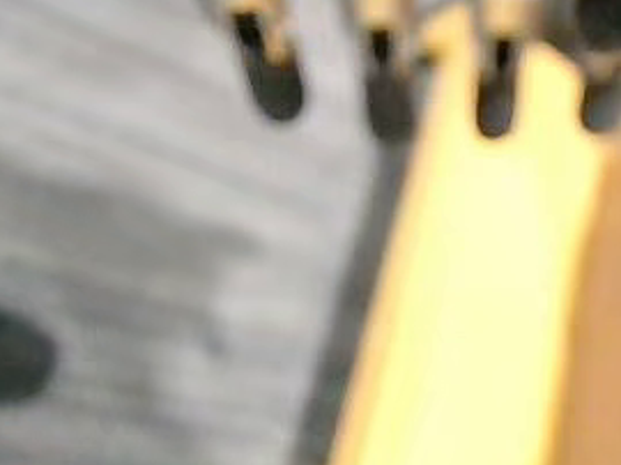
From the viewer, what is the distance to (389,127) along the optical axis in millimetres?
164

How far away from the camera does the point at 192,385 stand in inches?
24.46

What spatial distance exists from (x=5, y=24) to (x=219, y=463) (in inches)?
15.68

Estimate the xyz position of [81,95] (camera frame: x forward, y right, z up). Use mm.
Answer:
(616, -183, 110)

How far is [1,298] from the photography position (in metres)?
0.57

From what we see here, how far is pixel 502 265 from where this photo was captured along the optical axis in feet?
1.67

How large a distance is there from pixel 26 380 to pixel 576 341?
42.2 centimetres

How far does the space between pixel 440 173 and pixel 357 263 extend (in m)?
0.23

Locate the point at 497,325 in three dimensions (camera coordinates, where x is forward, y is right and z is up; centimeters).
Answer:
(50.1, 14.0, -7.0)

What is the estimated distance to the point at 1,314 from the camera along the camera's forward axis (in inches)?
22.32

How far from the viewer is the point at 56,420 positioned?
57.1 cm

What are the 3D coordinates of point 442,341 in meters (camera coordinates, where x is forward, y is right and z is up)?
(0.483, 0.095, -0.078)

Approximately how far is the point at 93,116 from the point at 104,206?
2.96 inches

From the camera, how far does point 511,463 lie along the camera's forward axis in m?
0.49

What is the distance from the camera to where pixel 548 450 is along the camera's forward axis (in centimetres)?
49.7

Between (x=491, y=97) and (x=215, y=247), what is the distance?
50.5 centimetres

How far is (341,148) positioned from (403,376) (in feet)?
1.03

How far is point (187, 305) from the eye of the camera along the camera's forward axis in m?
0.63
